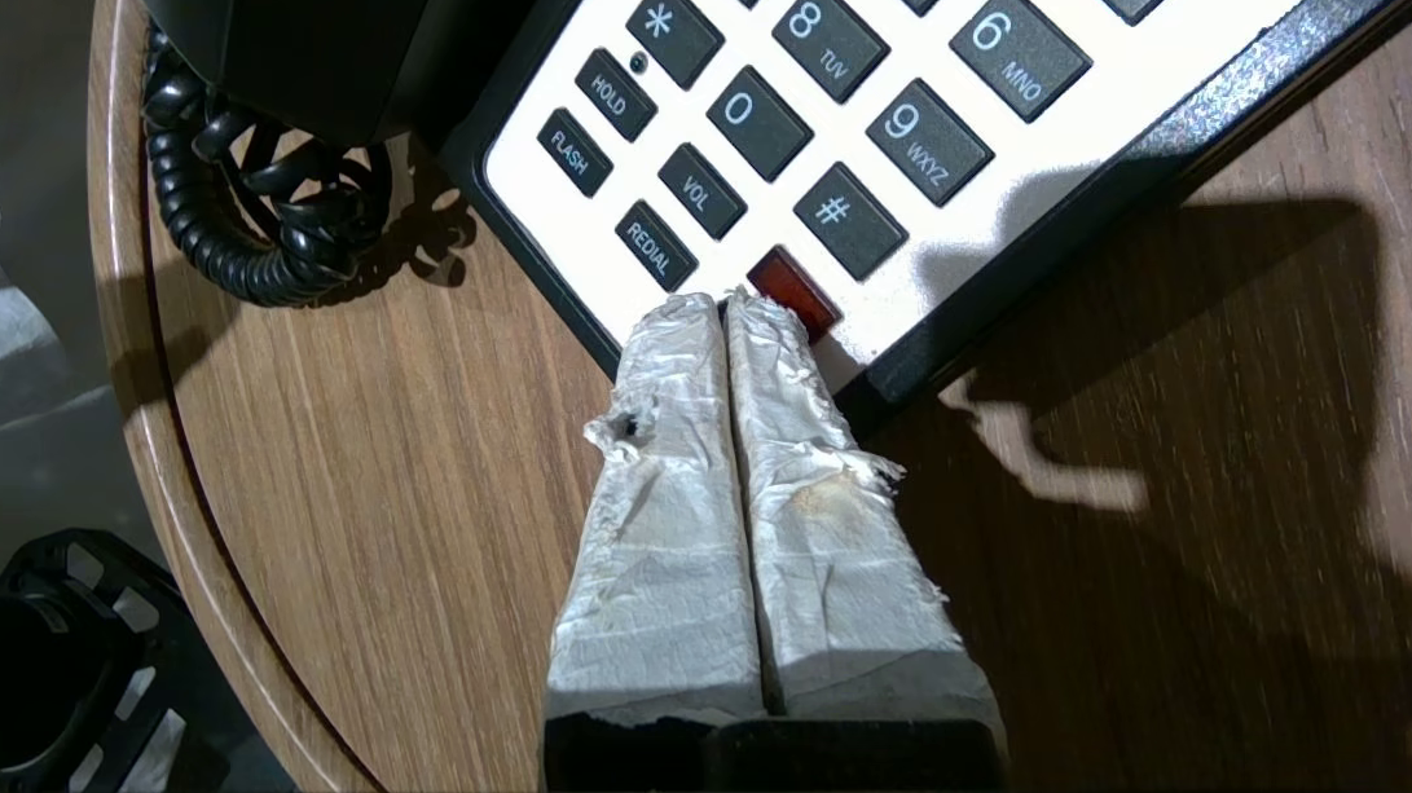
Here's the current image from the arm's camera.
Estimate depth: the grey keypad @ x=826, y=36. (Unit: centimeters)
About 11.4 centimeters
